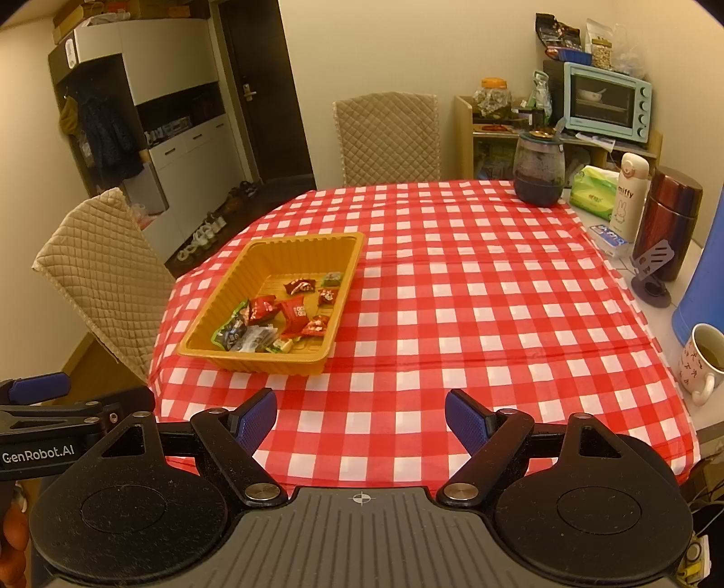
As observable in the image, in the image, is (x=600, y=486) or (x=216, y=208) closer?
(x=600, y=486)

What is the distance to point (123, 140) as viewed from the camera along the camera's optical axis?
164.3 cm

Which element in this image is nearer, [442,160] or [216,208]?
[442,160]

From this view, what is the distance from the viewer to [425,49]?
1.161 metres

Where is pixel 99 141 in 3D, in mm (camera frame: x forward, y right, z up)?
(1502, -1711, 1115)

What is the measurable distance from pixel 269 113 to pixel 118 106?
1615 millimetres

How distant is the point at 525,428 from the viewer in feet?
0.264

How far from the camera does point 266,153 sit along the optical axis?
317.0cm

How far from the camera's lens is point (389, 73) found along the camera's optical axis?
4.144 feet

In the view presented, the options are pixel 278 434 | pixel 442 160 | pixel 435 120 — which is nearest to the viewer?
pixel 278 434

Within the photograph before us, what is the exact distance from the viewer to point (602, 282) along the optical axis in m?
0.464

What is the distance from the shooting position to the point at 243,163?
310.8cm

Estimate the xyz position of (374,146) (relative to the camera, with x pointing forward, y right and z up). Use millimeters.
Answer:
(1307, 60, 699)

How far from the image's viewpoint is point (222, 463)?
0.065 meters

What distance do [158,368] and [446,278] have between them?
1.655 ft

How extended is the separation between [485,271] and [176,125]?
286.8 cm

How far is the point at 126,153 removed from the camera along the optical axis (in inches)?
67.19

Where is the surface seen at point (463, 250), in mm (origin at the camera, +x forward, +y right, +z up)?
(581, 183, 110)

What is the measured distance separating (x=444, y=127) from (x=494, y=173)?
32.6 centimetres

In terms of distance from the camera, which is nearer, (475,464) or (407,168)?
(475,464)

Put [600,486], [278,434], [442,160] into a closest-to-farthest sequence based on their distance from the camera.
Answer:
[600,486]
[278,434]
[442,160]

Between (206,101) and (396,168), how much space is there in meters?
2.365

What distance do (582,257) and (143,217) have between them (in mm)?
2573
